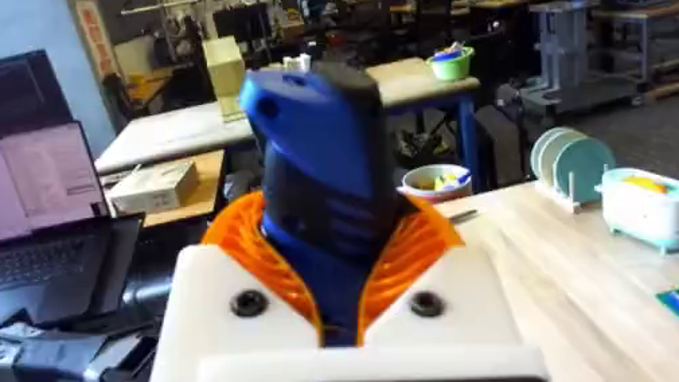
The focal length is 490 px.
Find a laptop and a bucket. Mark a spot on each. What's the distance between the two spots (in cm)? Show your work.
Laptop: pixel (10, 188), depth ≈ 100.5 cm
Bucket: pixel (449, 63), depth ≈ 187.9 cm
Offset in the image plane ≈ 118.9 cm
Depth offset = 187.9 - 100.5 = 87.4 cm
Total distance = √(offset in the image plane² + depth offset²) = √(118.9² + 87.4²) = 147.6 cm
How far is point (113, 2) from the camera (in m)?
3.55
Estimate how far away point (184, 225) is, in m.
1.22
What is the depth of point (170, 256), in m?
1.09
